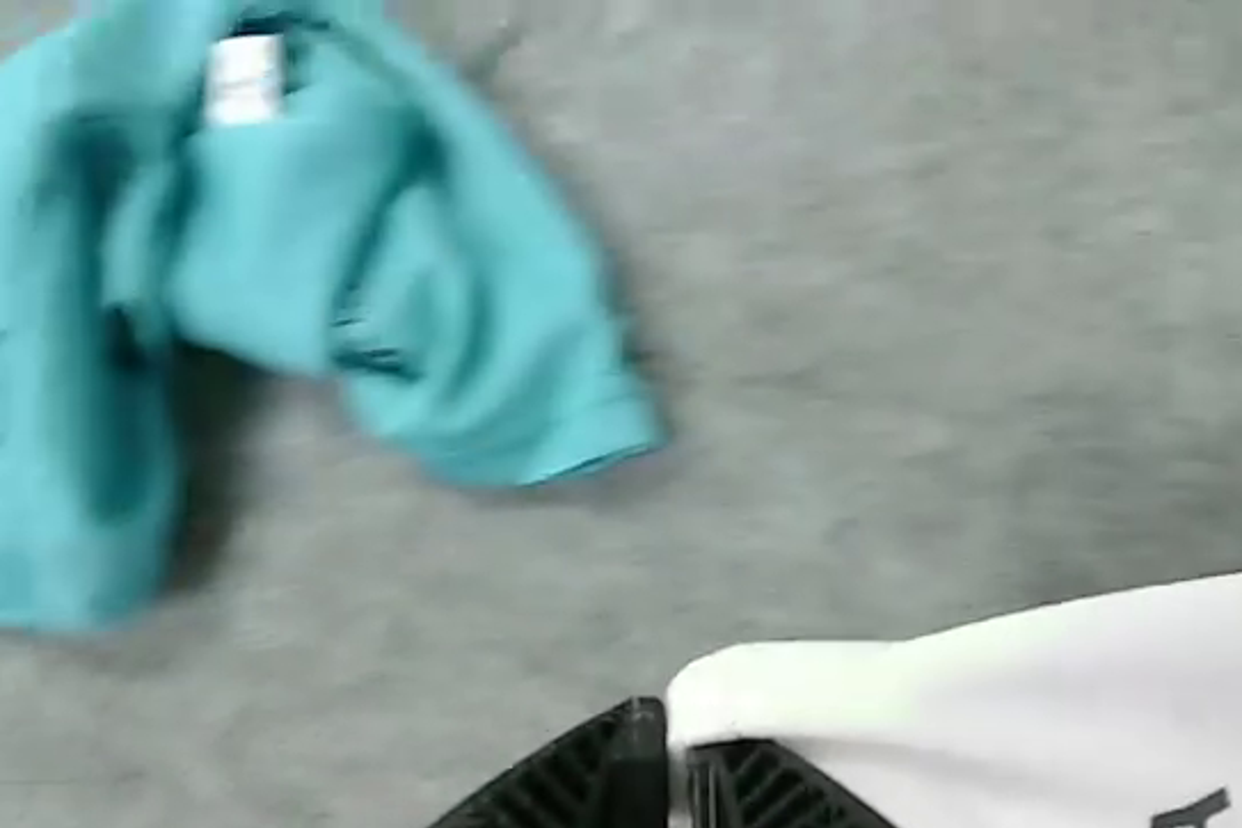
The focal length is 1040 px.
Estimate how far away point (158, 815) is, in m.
0.262
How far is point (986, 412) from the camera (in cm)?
23.0
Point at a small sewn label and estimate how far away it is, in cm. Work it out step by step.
Position in the image: (245, 67)
Edges: (209, 80), (282, 80)
Size in pixels = 282 - 209 = 73 px
True size ≈ 1.6 cm
Depth = focal length * true size / size in pixels = 1040 * 1.6 / 73 = 22.8 cm
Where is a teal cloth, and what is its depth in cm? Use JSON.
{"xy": [369, 239], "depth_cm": 22.6}
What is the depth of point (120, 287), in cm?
22.3
